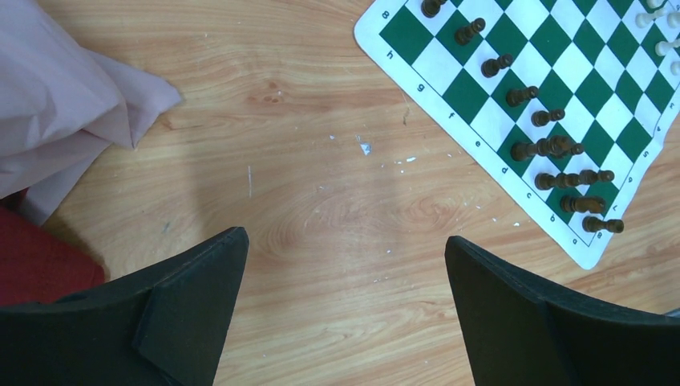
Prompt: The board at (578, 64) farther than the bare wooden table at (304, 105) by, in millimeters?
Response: 85 mm

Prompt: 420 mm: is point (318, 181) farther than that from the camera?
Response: no

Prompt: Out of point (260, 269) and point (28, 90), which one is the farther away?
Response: point (260, 269)

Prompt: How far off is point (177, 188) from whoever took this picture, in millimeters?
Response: 238 mm

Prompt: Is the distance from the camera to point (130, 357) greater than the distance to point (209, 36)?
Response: no

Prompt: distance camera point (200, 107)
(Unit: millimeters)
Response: 243 mm

